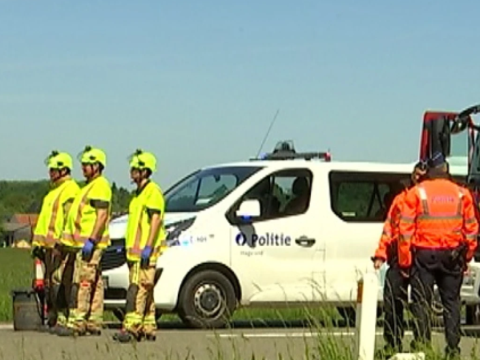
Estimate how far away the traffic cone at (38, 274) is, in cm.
1756.2
